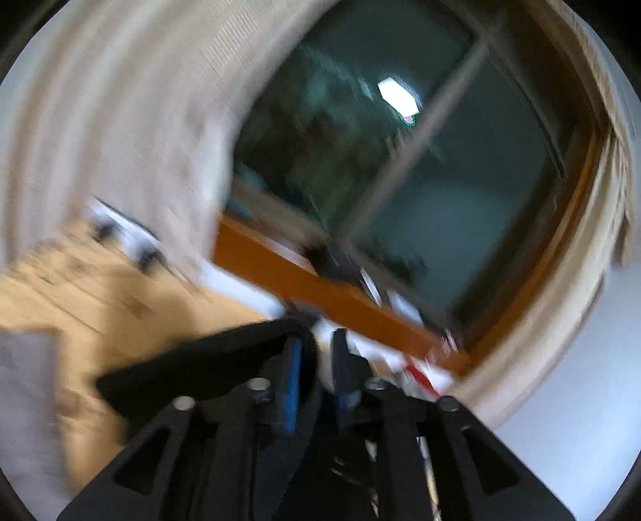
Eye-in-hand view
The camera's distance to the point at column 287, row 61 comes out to 498 mm.
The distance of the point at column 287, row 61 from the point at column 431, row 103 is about 448 mm.
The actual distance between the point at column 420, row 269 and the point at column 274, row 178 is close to 611 mm.
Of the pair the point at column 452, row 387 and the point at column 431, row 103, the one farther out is the point at column 452, row 387.
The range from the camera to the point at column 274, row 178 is 661 mm.
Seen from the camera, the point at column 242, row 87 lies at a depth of 346 mm.
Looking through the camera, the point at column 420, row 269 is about 867 mm away.
